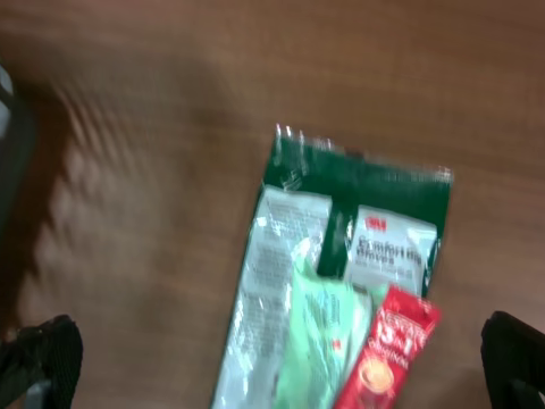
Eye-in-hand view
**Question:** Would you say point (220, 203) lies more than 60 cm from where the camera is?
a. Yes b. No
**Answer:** b

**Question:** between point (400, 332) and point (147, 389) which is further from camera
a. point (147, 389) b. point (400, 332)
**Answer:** a

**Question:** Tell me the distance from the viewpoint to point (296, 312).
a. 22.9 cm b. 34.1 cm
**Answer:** a

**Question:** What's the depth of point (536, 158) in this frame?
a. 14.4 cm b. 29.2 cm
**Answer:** b

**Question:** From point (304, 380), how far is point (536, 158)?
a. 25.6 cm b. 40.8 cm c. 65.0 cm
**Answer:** a

